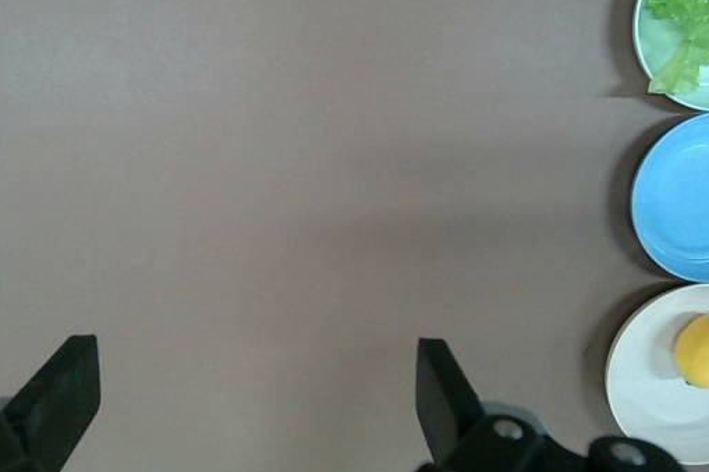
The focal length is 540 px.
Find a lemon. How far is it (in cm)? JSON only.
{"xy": [706, 351], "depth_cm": 61.0}
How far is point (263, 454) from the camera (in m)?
0.667
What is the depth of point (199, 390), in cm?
65.5
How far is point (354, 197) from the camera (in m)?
0.625
